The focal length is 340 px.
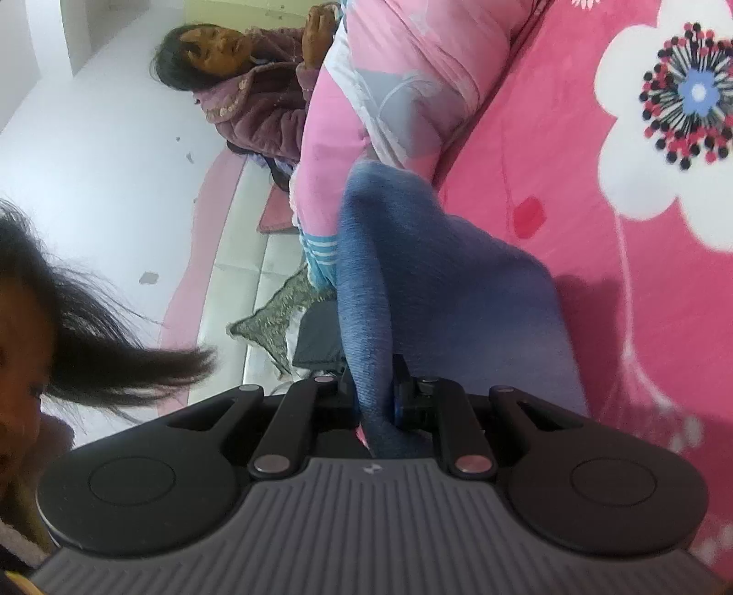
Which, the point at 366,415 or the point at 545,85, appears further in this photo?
the point at 545,85

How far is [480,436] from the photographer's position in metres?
0.066

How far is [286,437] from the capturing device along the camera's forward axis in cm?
6.5

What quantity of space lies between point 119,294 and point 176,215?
46.0 cm

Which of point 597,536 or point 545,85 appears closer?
point 597,536

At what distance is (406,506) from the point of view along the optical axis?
1.85 inches

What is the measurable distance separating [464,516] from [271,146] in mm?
874

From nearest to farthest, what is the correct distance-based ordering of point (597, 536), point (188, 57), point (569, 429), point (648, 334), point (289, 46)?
1. point (597, 536)
2. point (569, 429)
3. point (648, 334)
4. point (188, 57)
5. point (289, 46)

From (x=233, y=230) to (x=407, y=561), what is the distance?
5.284 feet

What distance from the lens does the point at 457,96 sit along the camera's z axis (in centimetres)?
40.7

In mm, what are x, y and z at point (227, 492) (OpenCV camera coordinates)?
(-25, 35, 47)

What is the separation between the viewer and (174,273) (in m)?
1.362

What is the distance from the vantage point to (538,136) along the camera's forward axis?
0.335 m

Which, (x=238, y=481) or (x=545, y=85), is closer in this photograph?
(x=238, y=481)

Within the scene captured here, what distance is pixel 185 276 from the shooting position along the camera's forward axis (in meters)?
1.380

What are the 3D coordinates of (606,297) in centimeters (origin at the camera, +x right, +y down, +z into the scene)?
(18.8, 1.0, 23.5)

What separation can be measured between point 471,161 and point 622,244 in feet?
0.945

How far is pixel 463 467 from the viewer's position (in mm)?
56

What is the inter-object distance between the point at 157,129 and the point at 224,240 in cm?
74.7

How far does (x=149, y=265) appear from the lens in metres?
1.315

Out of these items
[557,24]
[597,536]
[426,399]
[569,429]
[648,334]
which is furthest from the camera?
[557,24]

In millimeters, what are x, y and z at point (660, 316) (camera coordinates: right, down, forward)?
(203, 22, 182)

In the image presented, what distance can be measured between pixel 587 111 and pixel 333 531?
378 millimetres
